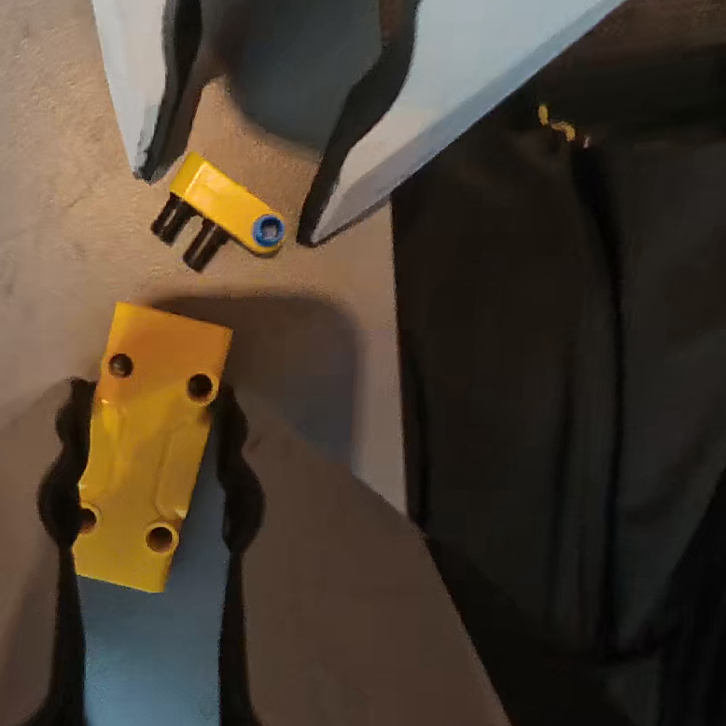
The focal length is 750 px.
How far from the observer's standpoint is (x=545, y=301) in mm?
296

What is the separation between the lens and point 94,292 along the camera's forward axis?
14.5 centimetres

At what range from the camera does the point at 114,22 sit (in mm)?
114

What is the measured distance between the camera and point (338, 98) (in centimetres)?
15.3
